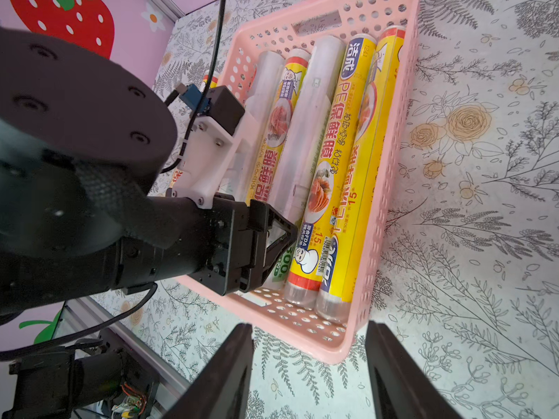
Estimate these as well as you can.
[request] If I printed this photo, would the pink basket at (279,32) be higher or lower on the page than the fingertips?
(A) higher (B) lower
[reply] (A)
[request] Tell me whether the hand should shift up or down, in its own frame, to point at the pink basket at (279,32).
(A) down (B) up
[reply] (B)
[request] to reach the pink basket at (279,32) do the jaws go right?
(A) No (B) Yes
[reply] (A)
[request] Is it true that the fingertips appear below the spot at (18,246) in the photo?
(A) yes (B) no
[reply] (A)
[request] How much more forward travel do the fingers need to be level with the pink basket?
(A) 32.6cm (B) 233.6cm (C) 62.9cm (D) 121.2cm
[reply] (A)
